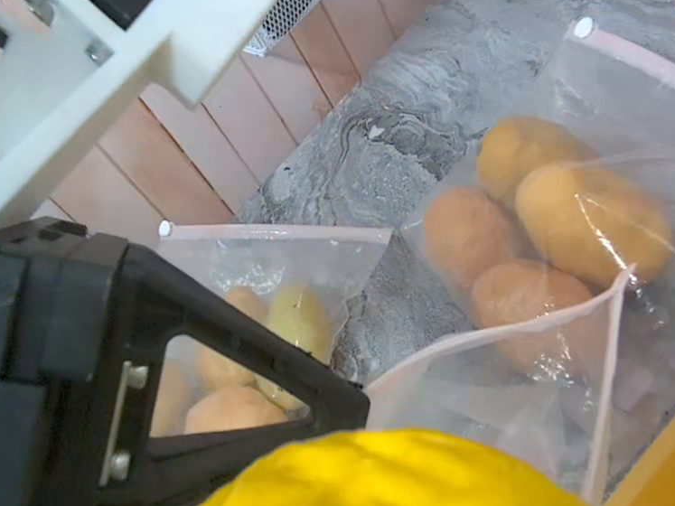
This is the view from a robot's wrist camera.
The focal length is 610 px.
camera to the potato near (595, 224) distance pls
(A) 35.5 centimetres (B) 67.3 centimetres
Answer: (A)
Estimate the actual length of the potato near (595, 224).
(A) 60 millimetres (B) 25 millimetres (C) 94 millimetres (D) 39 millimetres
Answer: (C)
